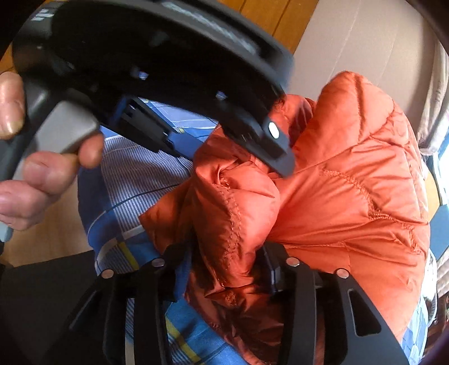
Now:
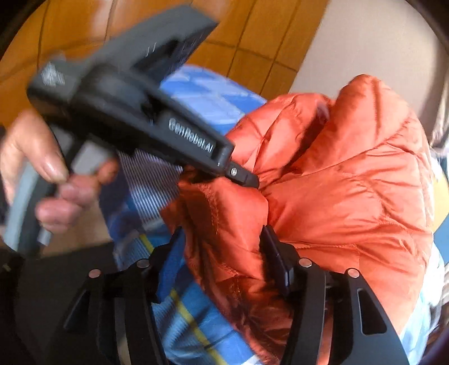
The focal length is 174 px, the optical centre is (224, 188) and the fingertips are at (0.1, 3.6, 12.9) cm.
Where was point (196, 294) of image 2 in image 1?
[181, 306]
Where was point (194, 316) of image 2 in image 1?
[180, 330]
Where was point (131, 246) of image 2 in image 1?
[110, 254]
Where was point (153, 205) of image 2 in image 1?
[131, 210]
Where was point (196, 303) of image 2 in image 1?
[181, 316]
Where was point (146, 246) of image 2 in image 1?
[125, 255]
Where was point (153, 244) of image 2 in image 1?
[133, 252]
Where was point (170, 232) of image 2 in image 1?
[150, 240]
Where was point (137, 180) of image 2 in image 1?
[115, 181]
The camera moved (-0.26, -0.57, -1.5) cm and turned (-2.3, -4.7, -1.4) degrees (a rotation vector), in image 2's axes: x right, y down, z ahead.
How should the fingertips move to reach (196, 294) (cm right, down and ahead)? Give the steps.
Match in image 1: (181, 306)
Lens distortion: too large to triangulate
Estimated depth ≈ 13.5 cm
Right of the camera ≈ -2.5 cm
Down from the camera ≈ 9.6 cm
From the fingertips = (right, down, depth) - fingertips = (-2.5, 9.6, 13.5) - (0.1, 3.6, 12.9) = (-2.6, 6.0, 0.6) cm
Between the fingers? no
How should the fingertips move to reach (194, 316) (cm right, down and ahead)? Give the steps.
Match in image 1: (180, 330)
Lens distortion: too large to triangulate
Estimated depth ≈ 12.3 cm
Right of the camera ≈ -2.7 cm
Down from the camera ≈ 11.5 cm
From the fingertips = (right, down, depth) - fingertips = (-2.7, 11.5, 12.3) - (0.1, 3.6, 12.9) = (-2.8, 7.9, -0.6) cm
Between the fingers? no
